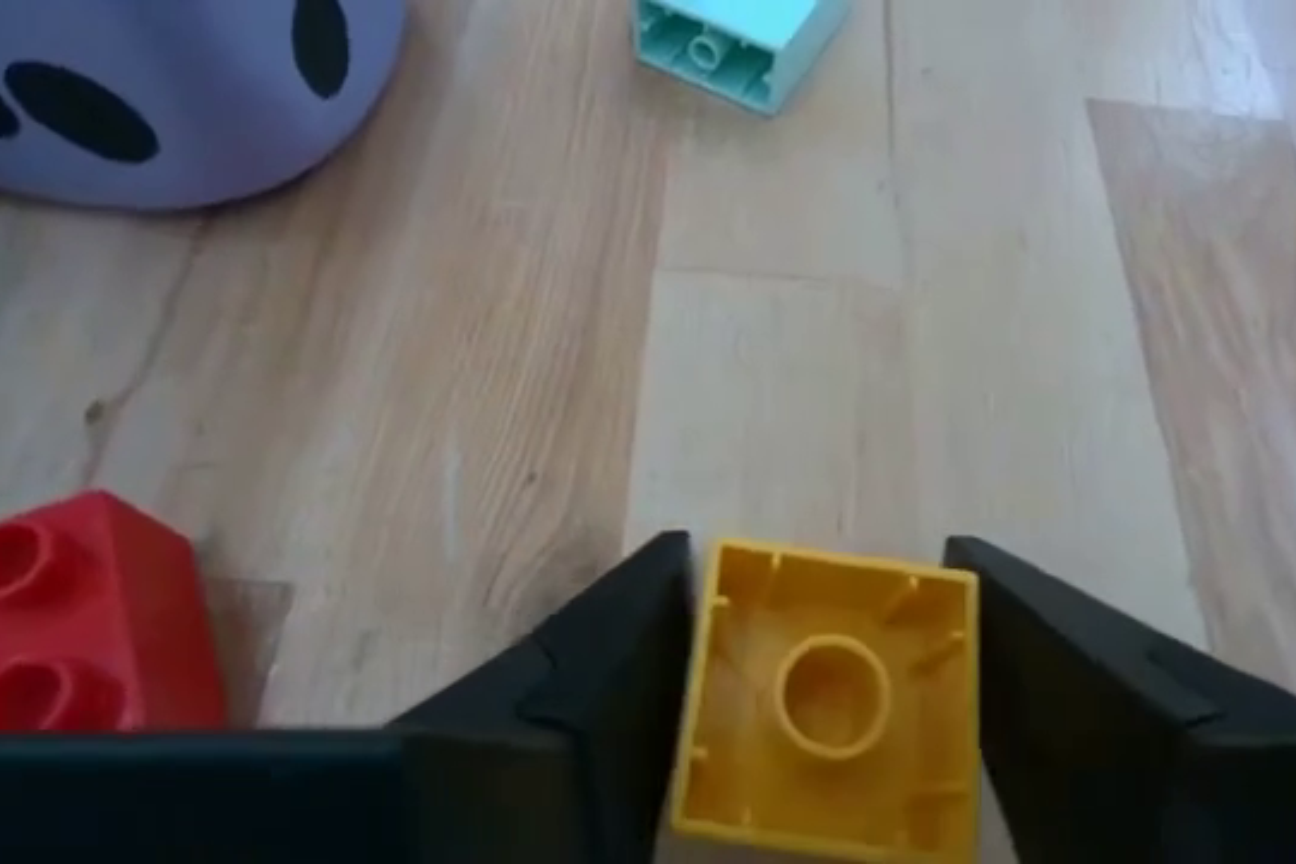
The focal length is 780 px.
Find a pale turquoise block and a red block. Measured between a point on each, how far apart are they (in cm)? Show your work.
Pale turquoise block: pixel (738, 49), depth ≈ 14.8 cm
Red block: pixel (92, 610), depth ≈ 8.3 cm
Gap in the image plane ≈ 11.6 cm
Depth gap = 14.8 − 8.3 = 6.5 cm
Total distance = √(gap in the image plane² + depth gap²) = √(11.6² + 6.5²) = 13.3 cm
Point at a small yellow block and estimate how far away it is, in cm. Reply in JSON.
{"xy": [822, 697], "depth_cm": 9.1}
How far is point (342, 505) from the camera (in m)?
0.105
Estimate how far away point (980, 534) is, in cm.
11.4
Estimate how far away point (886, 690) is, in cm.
8.5
